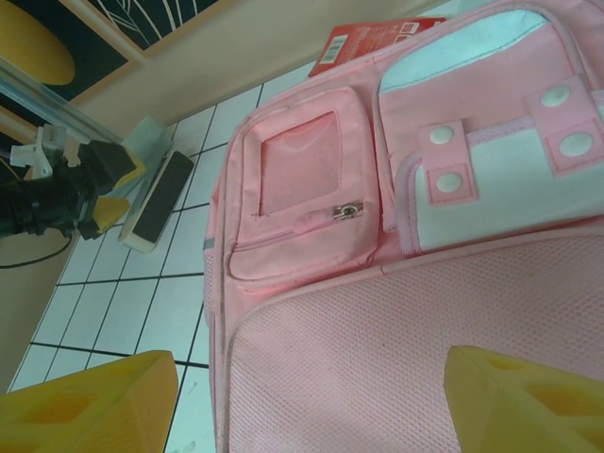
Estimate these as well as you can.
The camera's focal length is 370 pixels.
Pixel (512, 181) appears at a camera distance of 0.194 m.
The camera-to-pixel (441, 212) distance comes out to 0.204 m.
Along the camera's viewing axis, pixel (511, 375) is 0.073 m out.
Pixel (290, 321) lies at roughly 0.210 m from the camera.
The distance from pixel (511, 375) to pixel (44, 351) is 0.685 m.
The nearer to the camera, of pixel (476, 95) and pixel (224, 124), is pixel (476, 95).
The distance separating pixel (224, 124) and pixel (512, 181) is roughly 0.456 m.
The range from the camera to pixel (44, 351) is 0.572 m.
